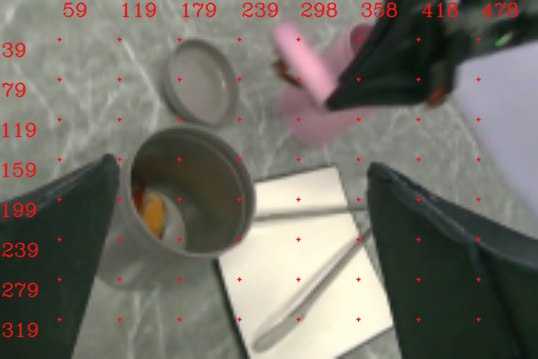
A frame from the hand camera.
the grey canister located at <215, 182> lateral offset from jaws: 34 millimeters to the left.
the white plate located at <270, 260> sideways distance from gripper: 19 millimeters to the right.
